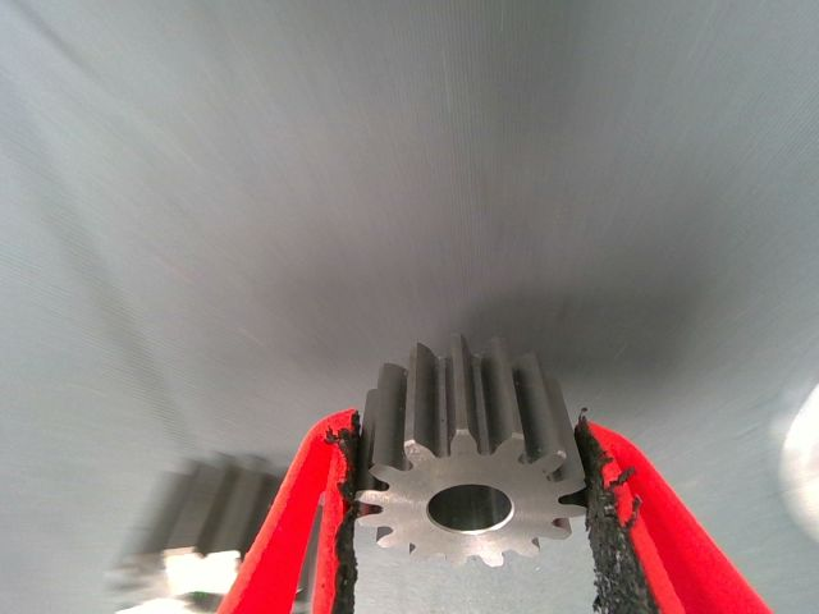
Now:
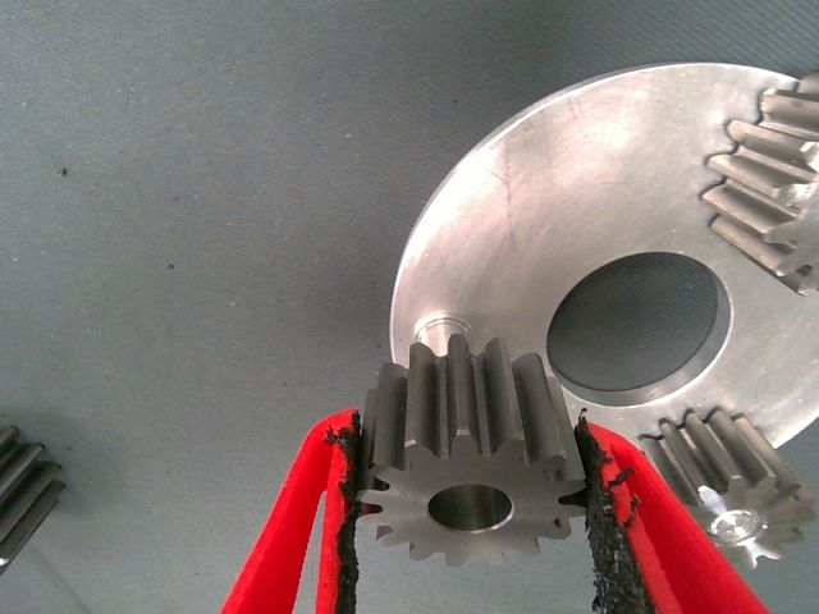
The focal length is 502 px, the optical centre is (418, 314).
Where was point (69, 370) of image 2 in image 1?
hidden
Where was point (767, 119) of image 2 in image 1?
out of view
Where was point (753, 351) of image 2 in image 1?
out of view
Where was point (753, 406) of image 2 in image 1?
out of view
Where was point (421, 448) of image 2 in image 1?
moved
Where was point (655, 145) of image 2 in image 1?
out of view
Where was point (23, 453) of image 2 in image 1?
hidden
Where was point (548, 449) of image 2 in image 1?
on the gripper
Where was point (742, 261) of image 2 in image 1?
out of view
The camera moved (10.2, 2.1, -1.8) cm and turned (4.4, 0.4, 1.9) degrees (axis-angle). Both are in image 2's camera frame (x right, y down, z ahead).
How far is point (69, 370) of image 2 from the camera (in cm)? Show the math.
Same point in image 1: hidden, so can't triangulate
Estimated depth ≈ 15.4 cm
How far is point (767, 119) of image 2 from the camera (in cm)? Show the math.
Same point in image 1: out of view, so can't triangulate
Estimated depth ≈ 10.9 cm
